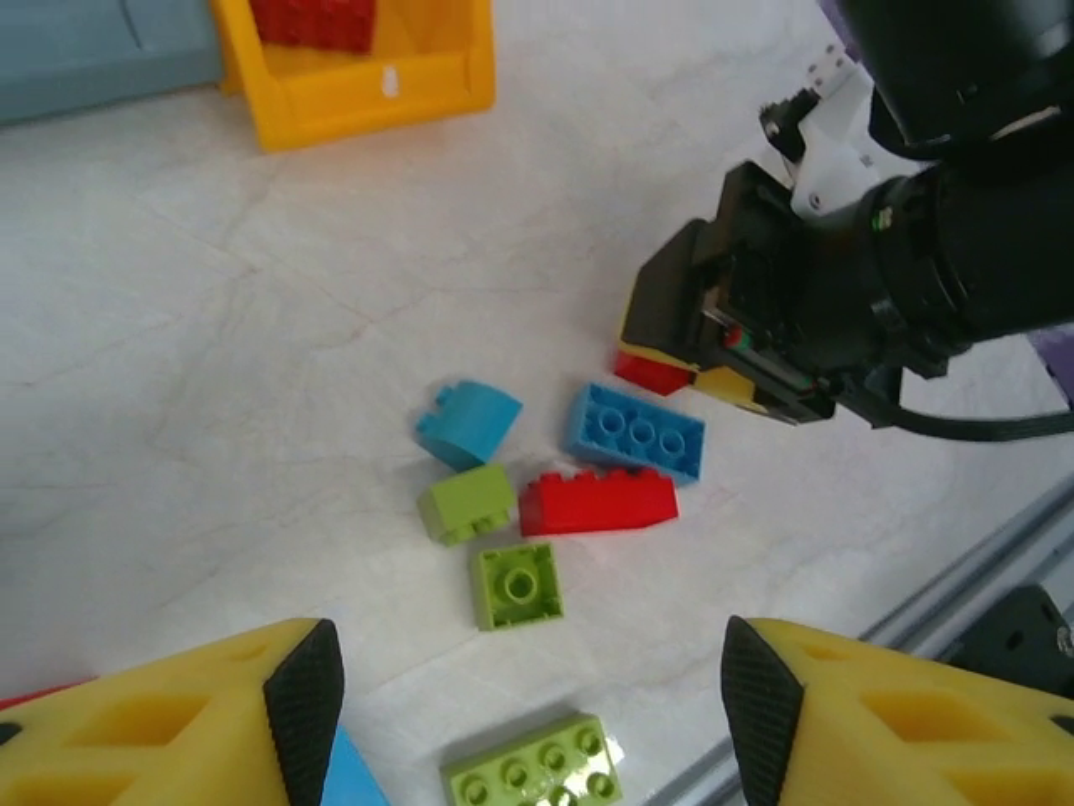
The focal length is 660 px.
To stop the red lego at (628,499) from being pushed sideways into the lime green lego at (464,507), which side of the red lego at (628,499) should a stopper go on, left or right, as the camera sees it?
(A) right
(B) left
Answer: (B)
To help a person at the camera spot the lime green lego at (464,507), should I tell them it's right or left of the red lego at (628,499)?
(A) left
(B) right
Answer: (A)
